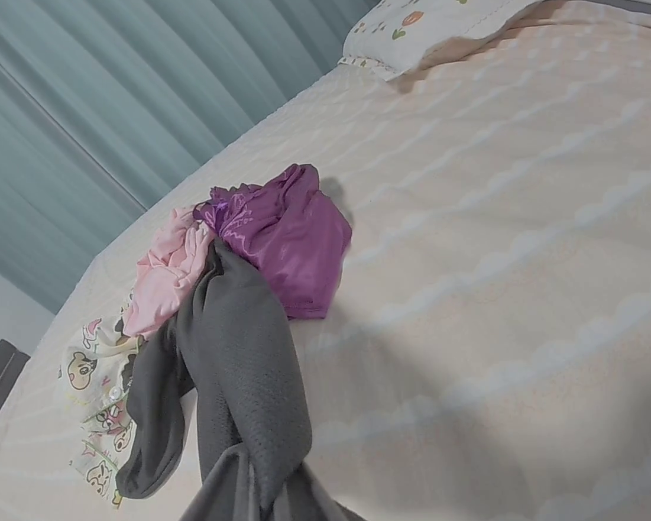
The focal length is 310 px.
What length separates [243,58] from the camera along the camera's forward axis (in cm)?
123.9

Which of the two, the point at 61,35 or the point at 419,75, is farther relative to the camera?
the point at 61,35

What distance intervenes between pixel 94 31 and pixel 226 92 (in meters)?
0.724

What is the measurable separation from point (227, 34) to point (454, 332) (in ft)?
4.961

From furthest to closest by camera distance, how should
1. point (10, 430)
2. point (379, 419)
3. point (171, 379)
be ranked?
point (10, 430)
point (171, 379)
point (379, 419)

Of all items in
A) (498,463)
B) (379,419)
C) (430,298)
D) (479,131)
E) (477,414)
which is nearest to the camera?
(498,463)

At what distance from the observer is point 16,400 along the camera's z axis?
2.003 ft

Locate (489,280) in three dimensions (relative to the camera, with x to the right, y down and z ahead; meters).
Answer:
(0.113, 0.012, 0.205)

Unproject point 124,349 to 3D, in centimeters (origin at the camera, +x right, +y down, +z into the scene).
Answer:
(-22.6, 10.1, 28.9)

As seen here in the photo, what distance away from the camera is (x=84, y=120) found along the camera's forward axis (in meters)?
1.226

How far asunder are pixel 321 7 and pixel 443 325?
1.506 metres

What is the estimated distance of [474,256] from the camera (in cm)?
22.4

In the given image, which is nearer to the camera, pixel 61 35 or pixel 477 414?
pixel 477 414

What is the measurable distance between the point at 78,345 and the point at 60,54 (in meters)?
1.665

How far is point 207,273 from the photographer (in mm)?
291

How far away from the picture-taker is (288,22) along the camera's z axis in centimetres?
117.8

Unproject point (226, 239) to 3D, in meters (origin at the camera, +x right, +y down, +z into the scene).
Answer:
(-0.101, -0.023, 0.306)

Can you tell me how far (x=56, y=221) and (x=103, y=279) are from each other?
127.3cm

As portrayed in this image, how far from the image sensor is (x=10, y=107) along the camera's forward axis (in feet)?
3.423

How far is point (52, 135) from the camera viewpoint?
121.8 centimetres

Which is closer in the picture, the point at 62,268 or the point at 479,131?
the point at 479,131

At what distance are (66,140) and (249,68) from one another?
43.03 inches

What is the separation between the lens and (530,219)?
8.57 inches
